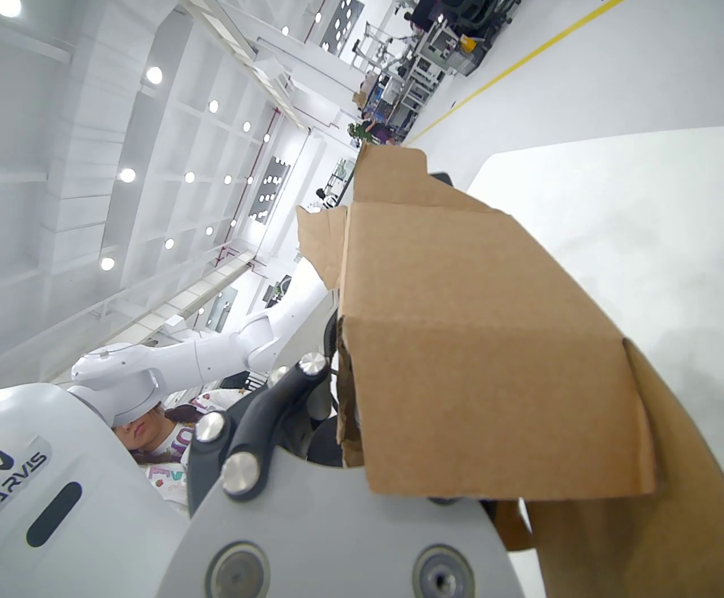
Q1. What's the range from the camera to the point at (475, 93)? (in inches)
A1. About 102.4 inches

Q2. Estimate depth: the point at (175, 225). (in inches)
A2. About 210.0 inches

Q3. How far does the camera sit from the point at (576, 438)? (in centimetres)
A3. About 5.7 centimetres

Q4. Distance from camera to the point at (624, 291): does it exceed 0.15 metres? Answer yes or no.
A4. Yes

